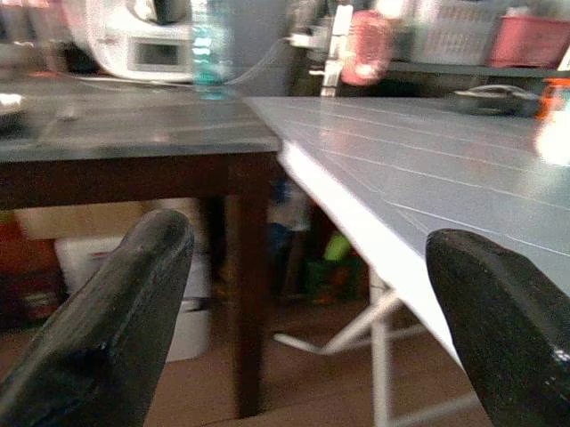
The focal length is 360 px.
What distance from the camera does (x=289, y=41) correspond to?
37.02 inches

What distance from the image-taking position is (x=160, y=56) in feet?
2.621

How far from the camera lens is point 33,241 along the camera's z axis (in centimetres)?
96.5

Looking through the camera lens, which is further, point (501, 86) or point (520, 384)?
point (501, 86)

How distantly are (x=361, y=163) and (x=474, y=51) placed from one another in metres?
0.687

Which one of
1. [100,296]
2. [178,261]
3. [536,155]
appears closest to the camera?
[100,296]

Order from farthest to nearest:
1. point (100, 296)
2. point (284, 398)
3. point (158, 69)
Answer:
point (284, 398), point (158, 69), point (100, 296)

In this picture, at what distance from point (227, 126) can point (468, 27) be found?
0.683m

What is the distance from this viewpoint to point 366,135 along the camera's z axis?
22.21 inches

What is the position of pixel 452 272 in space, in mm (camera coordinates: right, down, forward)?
(40, 15, 88)

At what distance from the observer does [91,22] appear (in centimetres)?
78.5

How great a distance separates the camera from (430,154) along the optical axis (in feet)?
1.641

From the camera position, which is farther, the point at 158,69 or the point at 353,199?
the point at 158,69

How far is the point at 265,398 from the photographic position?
911mm

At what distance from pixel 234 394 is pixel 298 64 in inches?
34.79

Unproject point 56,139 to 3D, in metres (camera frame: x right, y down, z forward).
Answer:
(-0.303, -0.094, 0.465)

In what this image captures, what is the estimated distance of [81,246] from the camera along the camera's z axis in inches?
37.62

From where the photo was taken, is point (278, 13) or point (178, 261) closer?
point (178, 261)

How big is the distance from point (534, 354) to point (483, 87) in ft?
3.347

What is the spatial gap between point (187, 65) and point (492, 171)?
0.662 meters

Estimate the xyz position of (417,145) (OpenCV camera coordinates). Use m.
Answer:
(0.191, -0.098, 0.536)

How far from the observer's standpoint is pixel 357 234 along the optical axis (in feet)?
1.133

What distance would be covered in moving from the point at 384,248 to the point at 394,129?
1.214 feet
